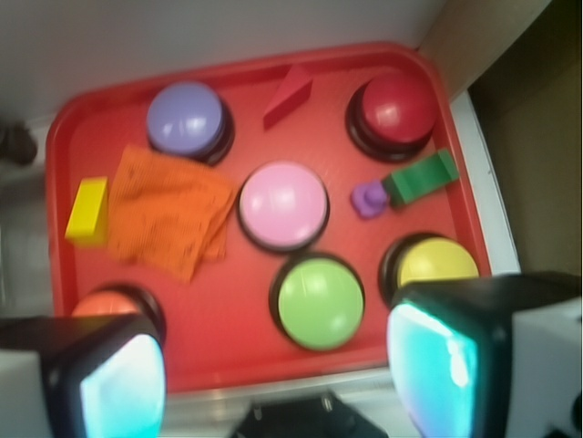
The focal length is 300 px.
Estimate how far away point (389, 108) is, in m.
0.270
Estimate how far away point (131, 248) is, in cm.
27.4
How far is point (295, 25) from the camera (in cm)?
26.9
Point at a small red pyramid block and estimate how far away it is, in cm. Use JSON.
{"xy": [294, 90], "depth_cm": 28.2}
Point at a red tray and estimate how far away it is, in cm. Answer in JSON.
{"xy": [225, 342], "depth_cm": 27.5}
